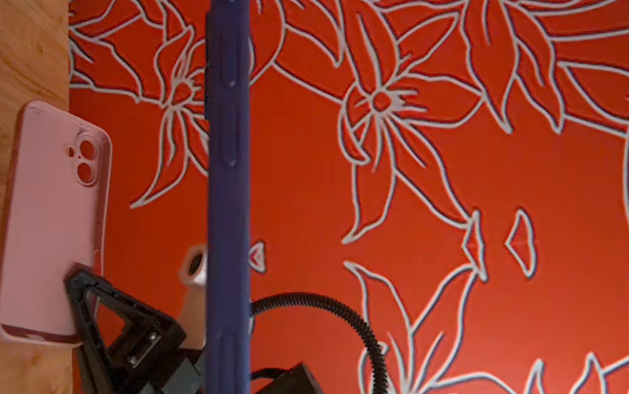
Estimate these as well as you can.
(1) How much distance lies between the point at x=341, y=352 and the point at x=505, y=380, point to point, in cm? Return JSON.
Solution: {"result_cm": 21.6}
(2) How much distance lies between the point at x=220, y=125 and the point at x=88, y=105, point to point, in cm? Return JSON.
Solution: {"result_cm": 72.0}
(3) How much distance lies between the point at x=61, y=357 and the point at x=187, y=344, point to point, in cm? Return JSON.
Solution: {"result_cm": 32.4}
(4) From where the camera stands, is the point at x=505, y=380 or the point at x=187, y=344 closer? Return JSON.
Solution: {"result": "point at x=187, y=344"}
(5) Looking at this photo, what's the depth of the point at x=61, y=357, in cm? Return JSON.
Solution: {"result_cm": 55.3}
